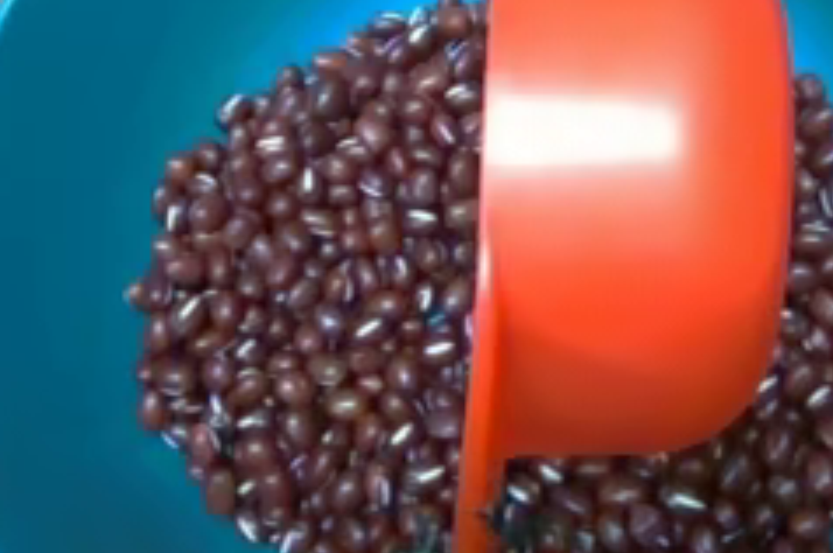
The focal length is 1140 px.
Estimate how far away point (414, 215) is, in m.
0.206
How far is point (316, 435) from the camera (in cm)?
19.2
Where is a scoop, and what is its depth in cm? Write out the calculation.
Pixel: (635, 229)
Edges: (476, 265), (783, 287)
Size in pixels = sqrt((783 - 476)^2 + (287 - 265)^2) = 308 px
Actual size ≈ 3.0 cm
Distance from the camera = focal length * actual size / size in pixels = 1140 * 3.0 / 308 = 11.1 cm
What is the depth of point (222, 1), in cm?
20.9
